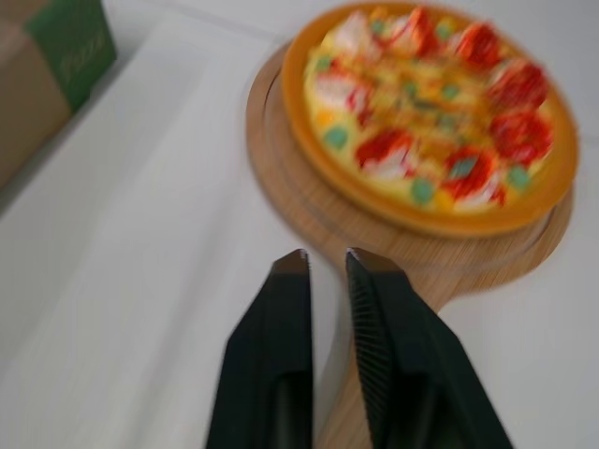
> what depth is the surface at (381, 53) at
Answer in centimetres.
Depth: 20.7 centimetres.
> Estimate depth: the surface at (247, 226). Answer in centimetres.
Approximately 17.9 centimetres.
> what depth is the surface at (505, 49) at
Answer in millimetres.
It's about 218 millimetres away.
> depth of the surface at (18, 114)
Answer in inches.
It's about 6.5 inches away.
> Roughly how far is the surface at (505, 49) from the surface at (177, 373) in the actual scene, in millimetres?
I get 250 millimetres.
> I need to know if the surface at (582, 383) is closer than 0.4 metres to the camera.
Yes
